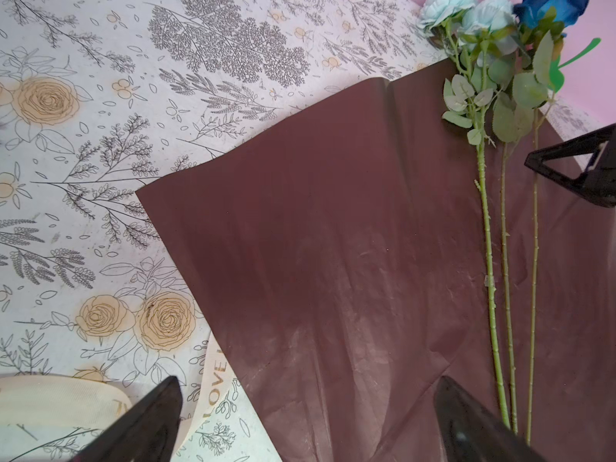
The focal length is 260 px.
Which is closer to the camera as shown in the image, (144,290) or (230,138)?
(144,290)

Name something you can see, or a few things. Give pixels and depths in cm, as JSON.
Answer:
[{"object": "cream ribbon", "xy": [216, 375], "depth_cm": 18.6}]

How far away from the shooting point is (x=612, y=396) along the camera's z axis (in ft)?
0.997

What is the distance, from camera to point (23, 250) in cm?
17.3

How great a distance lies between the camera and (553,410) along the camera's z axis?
270 millimetres

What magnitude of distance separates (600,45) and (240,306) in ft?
2.106

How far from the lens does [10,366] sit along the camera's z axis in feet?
0.510

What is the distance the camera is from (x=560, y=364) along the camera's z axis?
0.291m

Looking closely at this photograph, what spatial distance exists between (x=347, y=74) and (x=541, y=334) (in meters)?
0.364

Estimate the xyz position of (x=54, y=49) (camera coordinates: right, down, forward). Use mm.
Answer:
(-203, -136, 215)

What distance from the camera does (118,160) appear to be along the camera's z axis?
20.7 cm

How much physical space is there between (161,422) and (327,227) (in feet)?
0.618

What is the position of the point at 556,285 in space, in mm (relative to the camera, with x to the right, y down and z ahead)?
(316, 65, 323)

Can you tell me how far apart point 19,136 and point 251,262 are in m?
0.186

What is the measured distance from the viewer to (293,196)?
0.796 ft

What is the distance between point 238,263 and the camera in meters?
0.212

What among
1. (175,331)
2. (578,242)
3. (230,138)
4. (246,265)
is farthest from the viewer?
(578,242)

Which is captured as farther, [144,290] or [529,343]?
[529,343]
